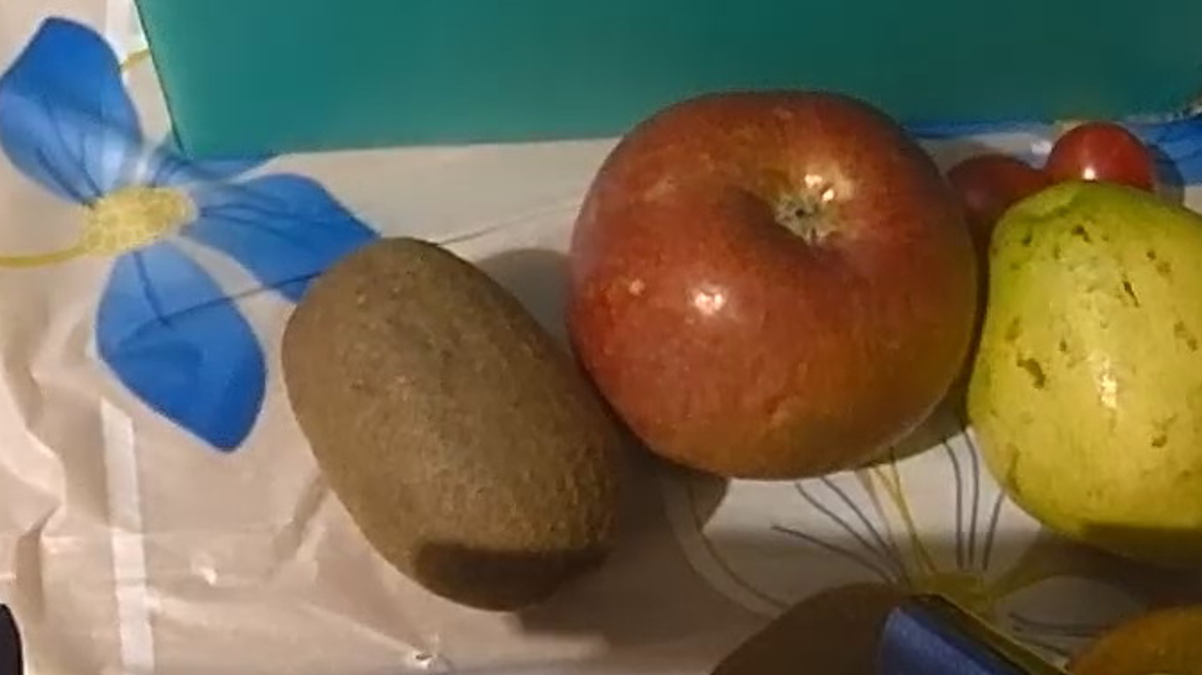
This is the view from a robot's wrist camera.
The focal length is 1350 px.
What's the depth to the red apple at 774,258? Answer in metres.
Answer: 0.196 m
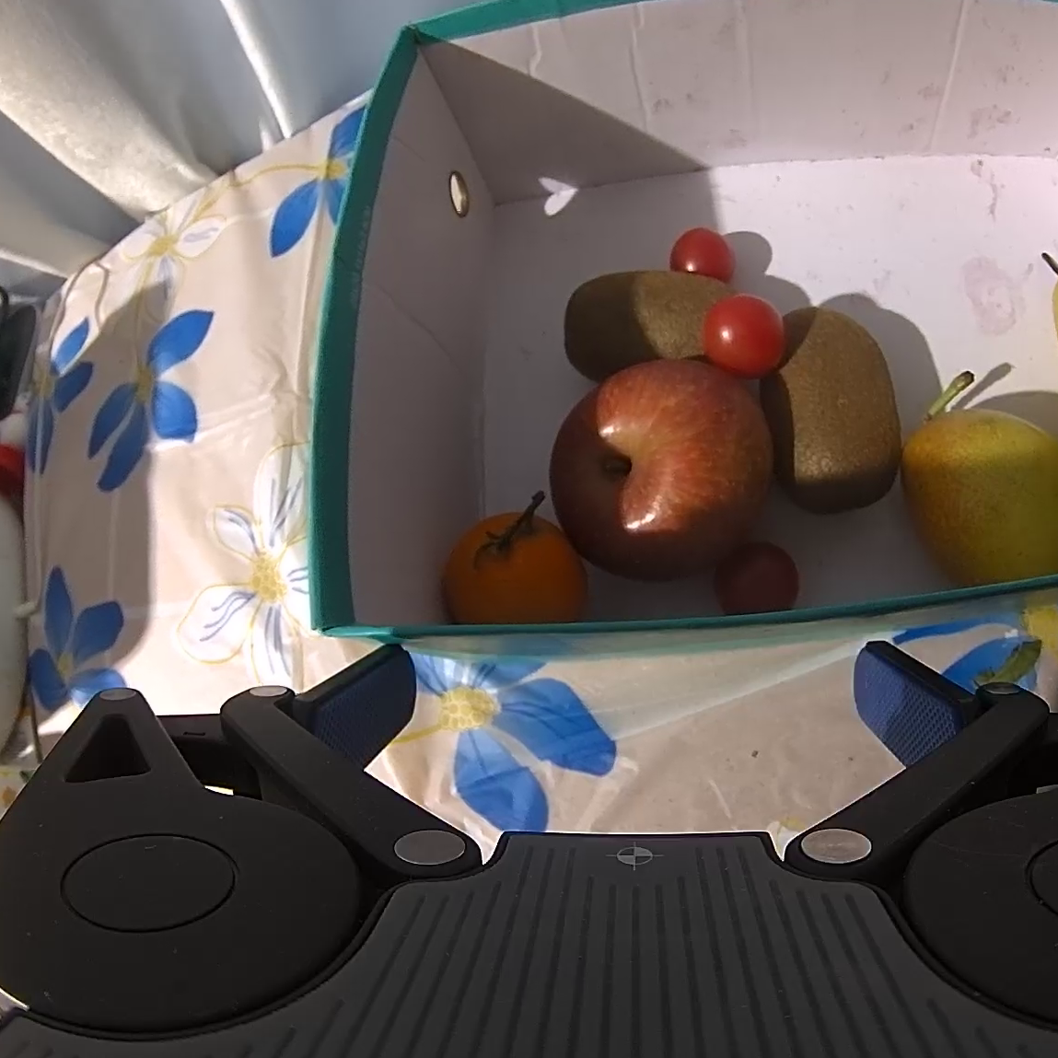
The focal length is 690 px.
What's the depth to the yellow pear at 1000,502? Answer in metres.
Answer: 0.172 m
